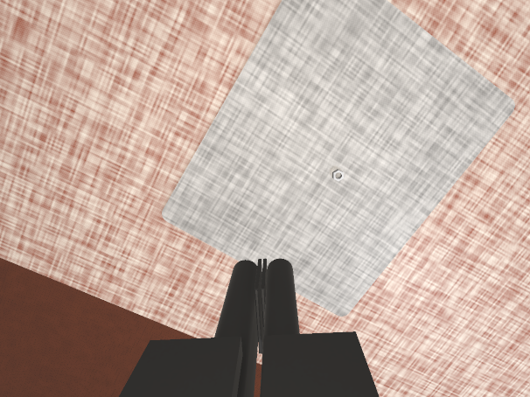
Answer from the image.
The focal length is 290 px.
What move do the gripper fingers need, in their own frame, to reach the spot at x=325, y=46? A rough figure will do.
=> 6cm to the right, then 13cm up, then 27cm forward
How far is the spot at x=364, y=126 from the fingertips, broken down into sideways, up-down and forward-back? A rough figure will do.
=> 11cm to the right, then 4cm up, then 27cm forward
Am I to the right of the nut, meaning I should slide left? Write 1 for yes and 0 for no.
=> 0
